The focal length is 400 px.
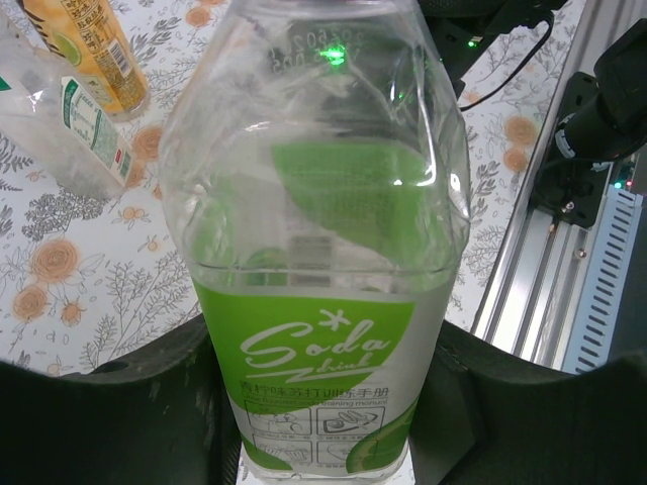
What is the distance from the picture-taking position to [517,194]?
16.90 inches

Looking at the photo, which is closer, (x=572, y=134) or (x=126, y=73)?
(x=126, y=73)

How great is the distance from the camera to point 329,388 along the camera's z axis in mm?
83

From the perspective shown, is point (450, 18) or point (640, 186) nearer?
point (450, 18)

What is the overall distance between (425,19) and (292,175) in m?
0.196

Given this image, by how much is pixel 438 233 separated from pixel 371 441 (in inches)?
2.31

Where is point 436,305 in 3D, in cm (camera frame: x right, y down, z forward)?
(2.2, 1.2, 7.4)

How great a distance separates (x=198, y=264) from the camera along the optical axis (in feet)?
0.240

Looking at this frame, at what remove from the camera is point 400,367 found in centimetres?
8.0

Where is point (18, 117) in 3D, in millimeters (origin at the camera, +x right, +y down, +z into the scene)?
(-206, -86, 269)

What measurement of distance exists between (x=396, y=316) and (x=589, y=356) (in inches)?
16.10

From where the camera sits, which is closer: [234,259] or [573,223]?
[234,259]

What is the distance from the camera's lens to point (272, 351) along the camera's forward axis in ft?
0.252

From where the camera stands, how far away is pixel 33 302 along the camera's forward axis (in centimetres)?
35.3

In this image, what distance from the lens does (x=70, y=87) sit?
0.292m

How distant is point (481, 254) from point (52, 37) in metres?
0.426

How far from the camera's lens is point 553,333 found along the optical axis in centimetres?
38.5

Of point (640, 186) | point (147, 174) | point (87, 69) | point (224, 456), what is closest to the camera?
point (224, 456)

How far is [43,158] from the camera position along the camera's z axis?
1.025ft

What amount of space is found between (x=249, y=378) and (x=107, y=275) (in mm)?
336

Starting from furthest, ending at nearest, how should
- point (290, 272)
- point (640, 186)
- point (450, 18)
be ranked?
point (640, 186) > point (450, 18) > point (290, 272)

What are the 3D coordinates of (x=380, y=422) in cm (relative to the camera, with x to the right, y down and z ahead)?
(1.4, 4.2, 9.3)
